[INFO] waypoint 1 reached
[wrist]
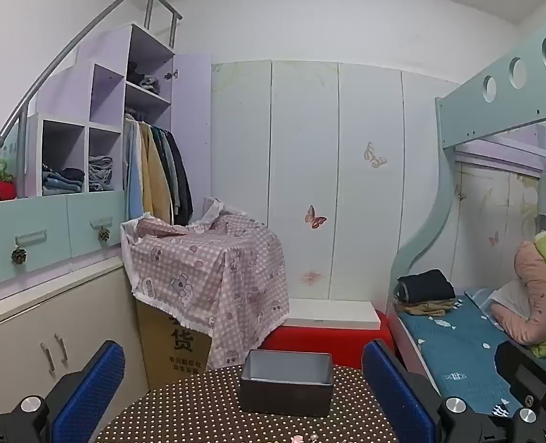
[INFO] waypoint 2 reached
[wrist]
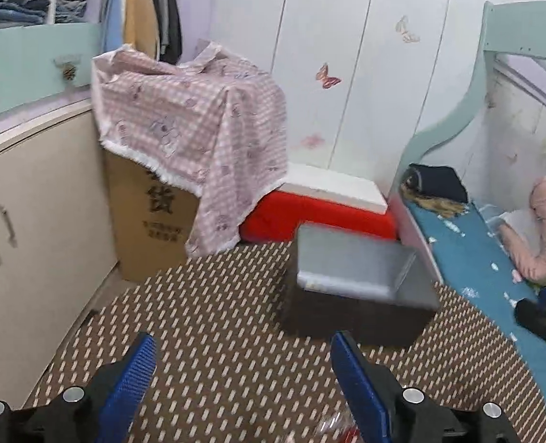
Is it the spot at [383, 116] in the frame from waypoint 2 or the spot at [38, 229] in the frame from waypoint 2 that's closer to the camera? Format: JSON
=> {"value": "spot at [38, 229] in the frame from waypoint 2"}
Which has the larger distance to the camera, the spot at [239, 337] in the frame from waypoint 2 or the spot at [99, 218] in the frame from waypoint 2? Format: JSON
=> {"value": "spot at [99, 218] in the frame from waypoint 2"}
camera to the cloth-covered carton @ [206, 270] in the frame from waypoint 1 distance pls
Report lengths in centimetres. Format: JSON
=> {"value_cm": 104}
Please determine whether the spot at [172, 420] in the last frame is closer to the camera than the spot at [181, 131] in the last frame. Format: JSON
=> {"value": true}
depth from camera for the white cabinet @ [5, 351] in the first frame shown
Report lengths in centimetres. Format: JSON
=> {"value_cm": 49}
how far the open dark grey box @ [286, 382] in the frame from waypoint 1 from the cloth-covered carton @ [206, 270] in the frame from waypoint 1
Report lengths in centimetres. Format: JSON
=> {"value_cm": 70}
